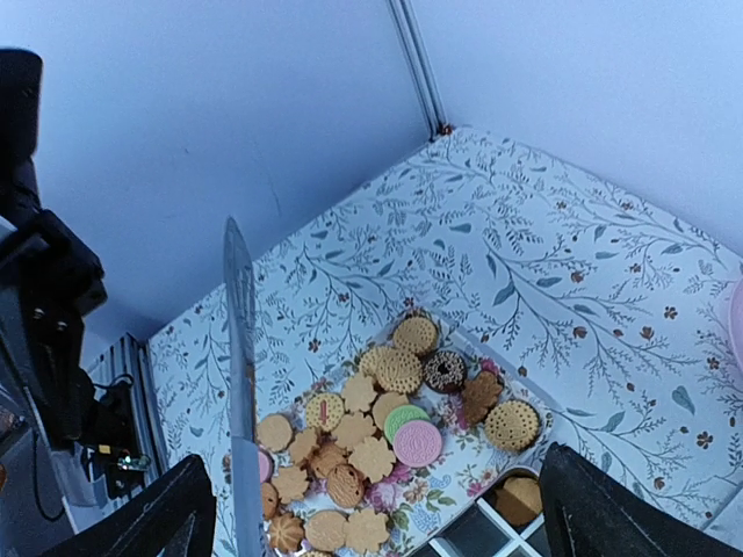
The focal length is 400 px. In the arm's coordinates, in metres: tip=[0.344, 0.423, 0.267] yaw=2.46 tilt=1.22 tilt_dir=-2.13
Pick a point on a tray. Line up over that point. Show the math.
Tray: pixel (422, 499)
Where the gripper would land: (470, 539)
Error right in the picture ~ -0.042 m
Error up in the picture ~ 0.046 m
Picture right, in the arm's axes = (cos(yaw), sin(yaw)) = (cos(2.46), sin(2.46)) = (-0.777, 0.630)
Picture up, in the arm's axes = (-sin(yaw), cos(yaw)) = (-0.630, -0.777)
Move = error right * picture right + error up * picture up = -0.042 * (-0.777, 0.630) + 0.046 * (-0.630, -0.777) = (0.004, -0.062) m
Target = tip + move = (0.344, 0.423) + (0.004, -0.062) = (0.348, 0.361) m
Length of the move = sqrt(0.004**2 + (-0.062)**2) = 0.062 m
Lined up to begin with (within 0.02 m)? 0.062 >= 0.02, so no
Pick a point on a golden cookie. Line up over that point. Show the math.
Golden cookie: pixel (274, 428)
Where the gripper would land: (470, 539)
Error right in the picture ~ -0.191 m
Error up in the picture ~ 0.128 m
Picture right, in the arm's axes = (cos(yaw), sin(yaw)) = (cos(2.46), sin(2.46)) = (-0.777, 0.630)
Picture up, in the arm's axes = (-sin(yaw), cos(yaw)) = (-0.630, -0.777)
Move = error right * picture right + error up * picture up = -0.191 * (-0.777, 0.630) + 0.128 * (-0.630, -0.777) = (0.068, -0.220) m
Target = tip + move = (0.344, 0.423) + (0.068, -0.220) = (0.412, 0.203) m
Length of the move = sqrt(0.068**2 + (-0.220)**2) = 0.230 m
Lined up to begin with (within 0.02 m)? 0.230 >= 0.02, so no
